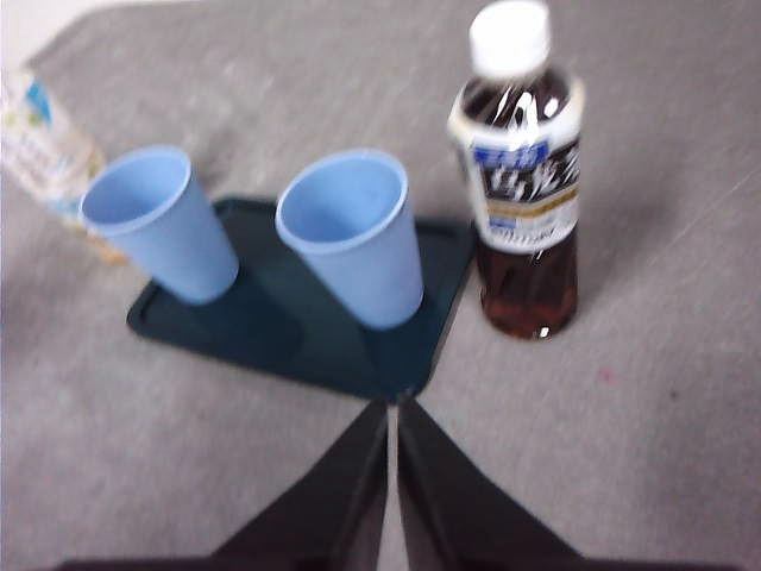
To line the gripper up with the oolong bottle, it should move 6.0 centimetres right and 2.8 centimetres up.
In the gripper's forward direction, the gap from the tips to the oolong bottle measures 14.4 centimetres.
